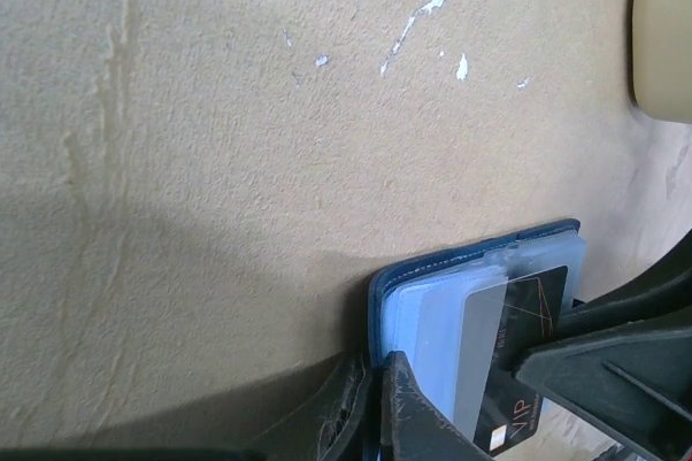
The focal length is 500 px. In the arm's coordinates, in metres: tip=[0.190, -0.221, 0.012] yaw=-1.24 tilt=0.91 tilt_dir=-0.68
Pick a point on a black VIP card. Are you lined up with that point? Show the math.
Black VIP card: pixel (509, 413)
Where the gripper would land if it went straight down: (360, 353)
Offset right in the picture: about 0.069 m
Offset up in the picture: about -0.053 m
Picture right, in the arm's axes = (cos(yaw), sin(yaw)) = (cos(-1.24), sin(-1.24)) = (0.325, -0.946)
Picture up, in the arm's axes = (-sin(yaw), cos(yaw)) = (0.946, 0.325)
Move = offset right * picture right + offset up * picture up = 0.069 * (0.325, -0.946) + (-0.053) * (0.946, 0.325) = (-0.028, -0.082) m
New position = tip + move = (0.190, -0.221) + (-0.028, -0.082) = (0.162, -0.303) m
Distance to move = sqrt((-0.028)^2 + (-0.082)^2) = 0.087 m
Lined up (within 0.02 m)? 0.087 >= 0.02, so no
